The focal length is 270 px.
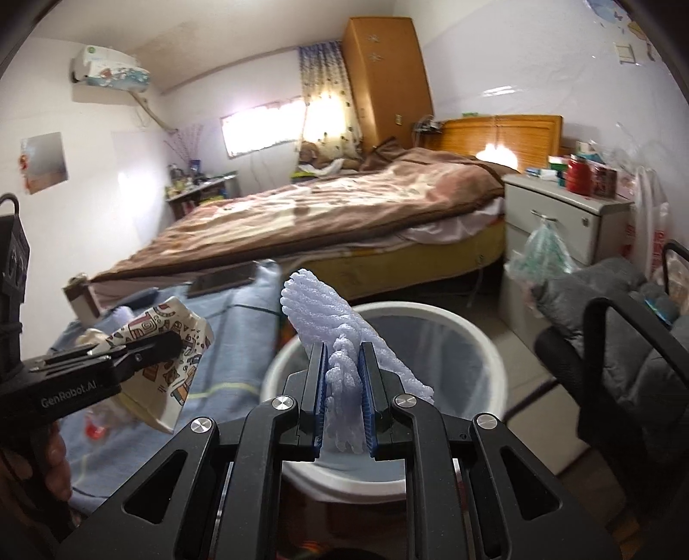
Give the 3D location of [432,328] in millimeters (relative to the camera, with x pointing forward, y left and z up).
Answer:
(314, -118, -52)

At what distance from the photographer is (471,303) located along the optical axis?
1.025 metres

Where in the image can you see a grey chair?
[625,345]

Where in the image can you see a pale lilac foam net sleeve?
[327, 310]

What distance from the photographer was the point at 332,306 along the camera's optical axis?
0.155m

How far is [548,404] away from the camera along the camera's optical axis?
1.851 ft

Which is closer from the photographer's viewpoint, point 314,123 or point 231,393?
point 231,393

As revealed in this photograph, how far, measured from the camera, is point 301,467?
0.561ft

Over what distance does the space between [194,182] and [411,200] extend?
93.66 inches

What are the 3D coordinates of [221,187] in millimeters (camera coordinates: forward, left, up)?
(2388, 1169, 1004)

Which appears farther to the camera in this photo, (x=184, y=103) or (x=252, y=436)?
(x=184, y=103)

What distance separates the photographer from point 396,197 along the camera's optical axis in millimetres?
1145

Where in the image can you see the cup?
(161, 384)

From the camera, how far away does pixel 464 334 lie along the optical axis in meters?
0.273

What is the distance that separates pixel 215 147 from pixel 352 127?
1525mm

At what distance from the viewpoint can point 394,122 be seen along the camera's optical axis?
1863 mm

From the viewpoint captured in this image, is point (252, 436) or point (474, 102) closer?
point (252, 436)

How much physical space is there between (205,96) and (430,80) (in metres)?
2.348

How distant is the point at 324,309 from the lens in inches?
6.05

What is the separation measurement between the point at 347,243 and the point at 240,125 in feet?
8.202
